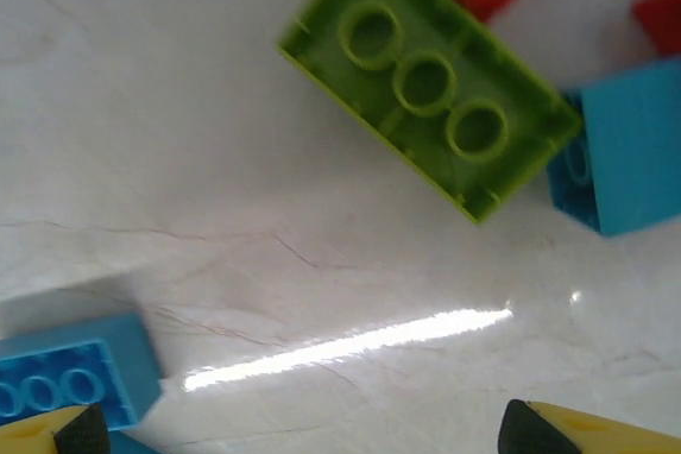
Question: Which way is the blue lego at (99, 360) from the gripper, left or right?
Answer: Left

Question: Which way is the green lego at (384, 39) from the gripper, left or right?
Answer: Right

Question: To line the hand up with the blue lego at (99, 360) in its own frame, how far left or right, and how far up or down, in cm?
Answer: Left by 6.2 cm / down by 2.1 cm

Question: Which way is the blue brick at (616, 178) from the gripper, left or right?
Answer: Right

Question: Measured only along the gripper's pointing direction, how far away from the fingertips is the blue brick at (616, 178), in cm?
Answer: 2.4 cm

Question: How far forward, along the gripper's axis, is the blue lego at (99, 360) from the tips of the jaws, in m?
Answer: 0.046 m

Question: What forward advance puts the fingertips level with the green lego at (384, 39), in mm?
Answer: 47 mm

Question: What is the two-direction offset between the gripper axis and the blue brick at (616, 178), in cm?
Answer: Right by 6.4 cm / up by 4.4 cm

